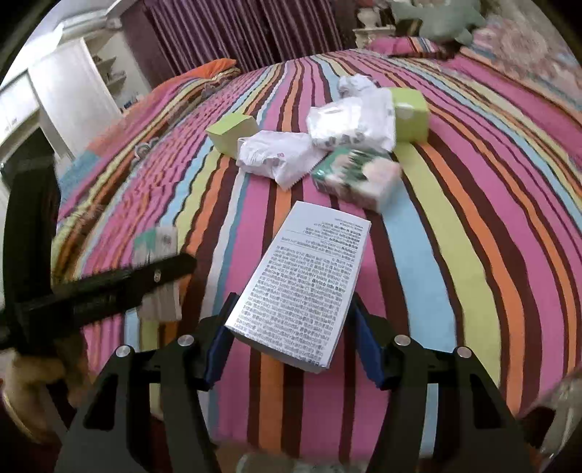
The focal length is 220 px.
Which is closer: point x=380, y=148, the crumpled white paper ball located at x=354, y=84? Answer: point x=380, y=148
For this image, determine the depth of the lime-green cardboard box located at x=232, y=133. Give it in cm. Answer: 27.7 cm
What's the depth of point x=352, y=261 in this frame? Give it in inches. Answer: 4.2 in
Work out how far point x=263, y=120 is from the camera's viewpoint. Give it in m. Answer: 0.378 m
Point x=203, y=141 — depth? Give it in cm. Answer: 41.2 cm
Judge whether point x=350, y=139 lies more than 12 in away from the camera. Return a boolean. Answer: false
